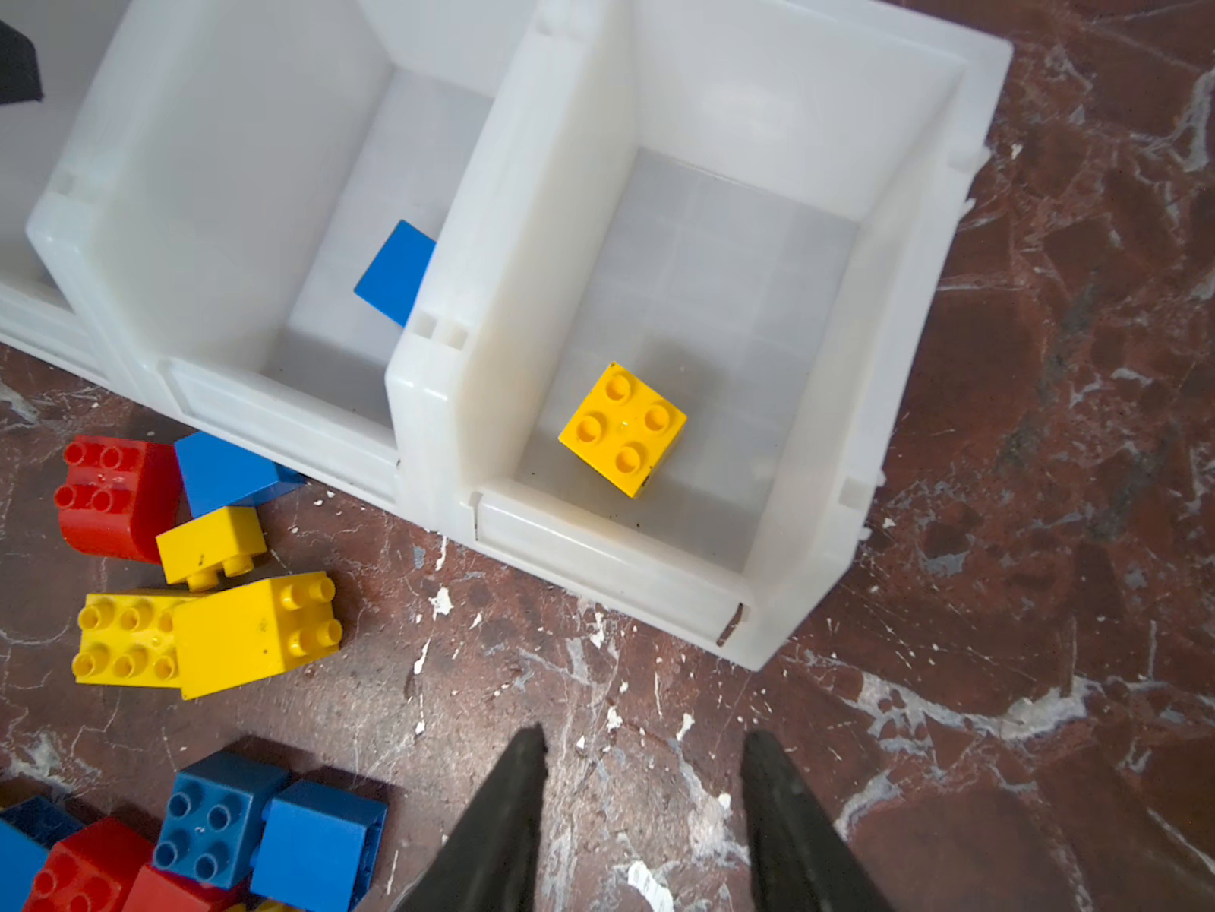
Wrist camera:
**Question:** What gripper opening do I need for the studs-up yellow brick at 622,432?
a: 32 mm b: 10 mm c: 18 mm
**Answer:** a

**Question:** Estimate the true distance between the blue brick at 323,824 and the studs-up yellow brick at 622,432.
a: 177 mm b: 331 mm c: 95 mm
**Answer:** a

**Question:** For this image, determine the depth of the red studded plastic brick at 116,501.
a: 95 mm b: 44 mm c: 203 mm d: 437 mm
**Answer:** c

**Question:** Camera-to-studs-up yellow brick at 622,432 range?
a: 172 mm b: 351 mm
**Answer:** a

